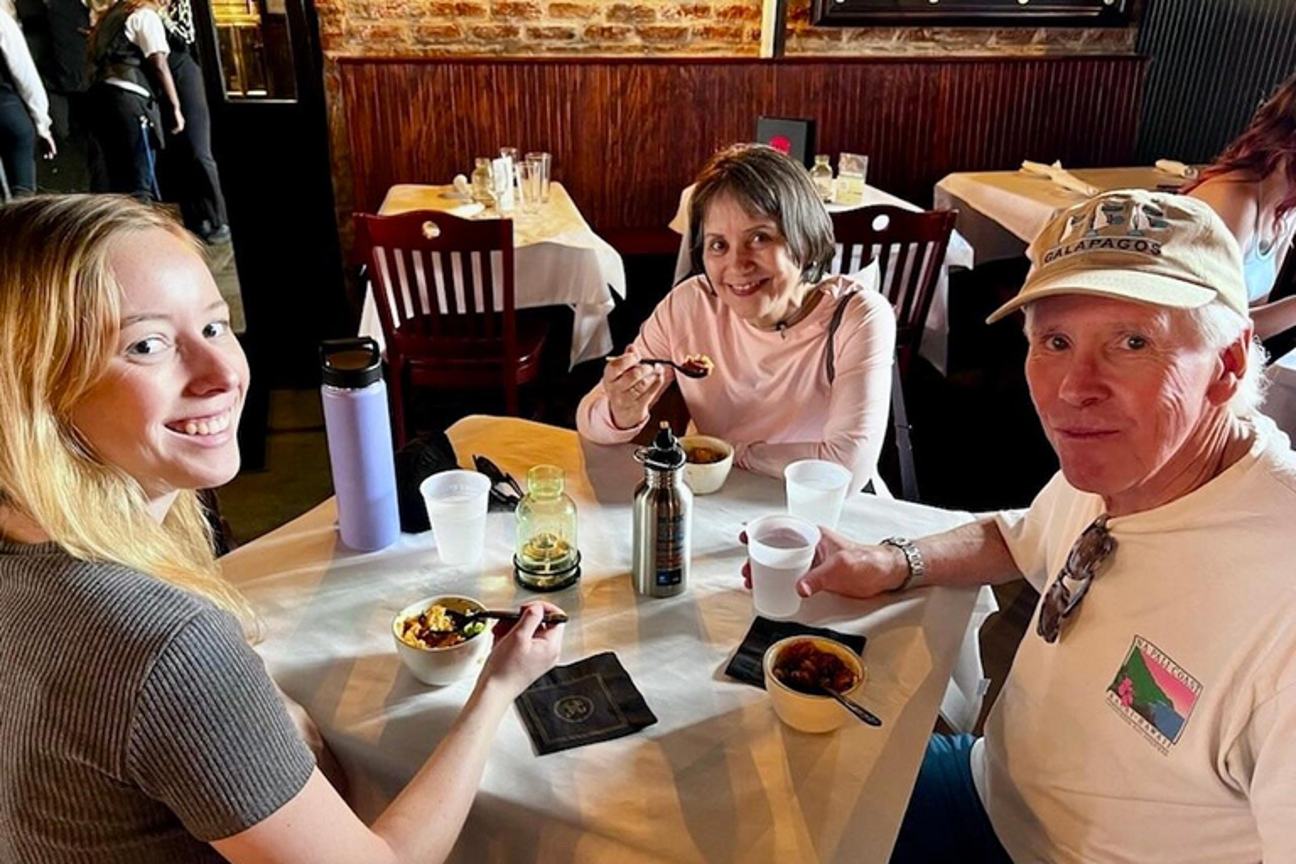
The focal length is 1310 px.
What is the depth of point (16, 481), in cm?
109.0
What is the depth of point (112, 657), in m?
1.032
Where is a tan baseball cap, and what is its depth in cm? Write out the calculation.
Location: (1138, 253)
Edges: (1026, 253), (1239, 253)
Size in pixels = 1239 - 1026 = 213 px
Actual size ≈ 20.4 cm
Distance from the camera = focal length × actual size / size in pixels = 1310 × 20.4 / 213 = 125.5 cm
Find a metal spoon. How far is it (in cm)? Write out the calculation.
Location: (496, 615)
Edges: (429, 628), (566, 616)
Size in pixels = √((566 - 429)² + (628 - 616)²) = 138 px
Actual size ≈ 14.3 cm
Distance from the camera = focal length × actual size / size in pixels = 1310 × 14.3 / 138 = 135.7 cm
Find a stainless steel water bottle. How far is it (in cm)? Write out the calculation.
Location: (662, 520)
Edges: (660, 596), (664, 424)
Size in pixels = √((664 - 660)² + (596 - 424)²) = 172 px
Actual size ≈ 18.8 cm
Distance from the camera = focal length × actual size / size in pixels = 1310 × 18.8 / 172 = 143.2 cm
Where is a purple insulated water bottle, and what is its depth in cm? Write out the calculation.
Location: (360, 442)
Edges: (346, 340), (372, 549)
Size in pixels = √((372 - 346)² + (549 - 340)²) = 211 px
Actual size ≈ 24.1 cm
Distance from the camera = focal length × actual size / size in pixels = 1310 × 24.1 / 211 = 149.6 cm
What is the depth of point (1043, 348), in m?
1.318
